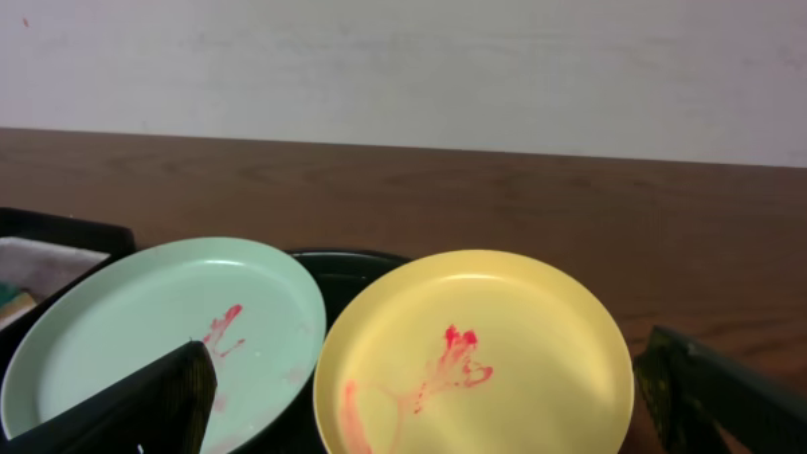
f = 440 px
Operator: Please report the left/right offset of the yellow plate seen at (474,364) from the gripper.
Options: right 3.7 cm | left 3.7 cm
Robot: right 3.7 cm
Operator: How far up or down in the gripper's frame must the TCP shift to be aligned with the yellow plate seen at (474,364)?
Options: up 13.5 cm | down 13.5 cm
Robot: down 13.5 cm
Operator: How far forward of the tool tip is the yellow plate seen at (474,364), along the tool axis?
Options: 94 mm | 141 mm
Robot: 141 mm
